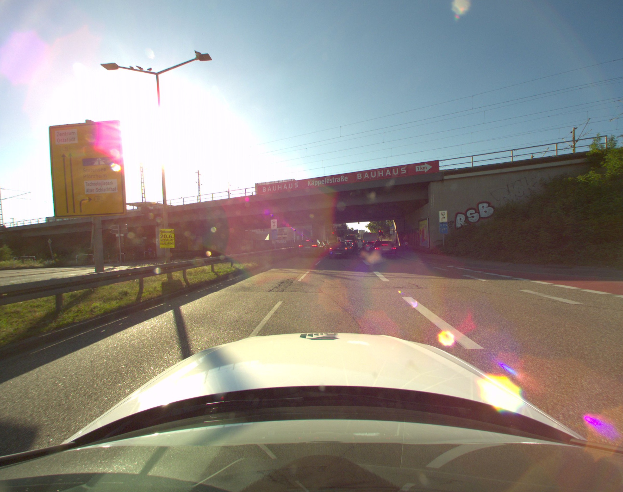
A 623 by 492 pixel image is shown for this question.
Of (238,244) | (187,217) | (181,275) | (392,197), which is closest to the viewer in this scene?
(181,275)

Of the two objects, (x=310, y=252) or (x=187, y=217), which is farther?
(x=187, y=217)

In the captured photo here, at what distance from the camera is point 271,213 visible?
93.7 feet

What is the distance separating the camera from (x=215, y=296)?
6540 mm

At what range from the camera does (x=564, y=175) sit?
54.5 feet

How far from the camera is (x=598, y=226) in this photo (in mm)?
10423

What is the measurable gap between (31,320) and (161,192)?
316 inches

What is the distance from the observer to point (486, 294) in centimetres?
612

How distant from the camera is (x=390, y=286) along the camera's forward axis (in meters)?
7.59

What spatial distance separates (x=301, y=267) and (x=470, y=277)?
821 cm

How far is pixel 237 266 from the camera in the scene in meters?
12.5

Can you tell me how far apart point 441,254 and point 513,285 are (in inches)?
444

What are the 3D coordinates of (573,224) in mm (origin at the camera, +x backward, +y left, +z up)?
(-11173, -12361, 941)

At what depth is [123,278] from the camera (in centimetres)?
585

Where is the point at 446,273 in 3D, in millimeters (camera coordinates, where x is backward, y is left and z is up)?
(-9865, -5543, -1214)

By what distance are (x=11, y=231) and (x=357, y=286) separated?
76.3 meters

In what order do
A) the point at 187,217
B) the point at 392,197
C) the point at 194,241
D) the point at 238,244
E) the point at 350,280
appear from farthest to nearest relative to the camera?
the point at 238,244 > the point at 194,241 > the point at 187,217 > the point at 392,197 > the point at 350,280

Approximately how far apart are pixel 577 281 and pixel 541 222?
697cm

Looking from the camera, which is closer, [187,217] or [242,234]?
[187,217]

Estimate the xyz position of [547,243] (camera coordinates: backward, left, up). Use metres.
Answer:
(-11.36, -11.30, 0.03)

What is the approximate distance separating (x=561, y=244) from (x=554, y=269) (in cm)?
345

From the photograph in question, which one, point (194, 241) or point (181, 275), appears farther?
point (194, 241)

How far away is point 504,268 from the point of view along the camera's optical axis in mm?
10652
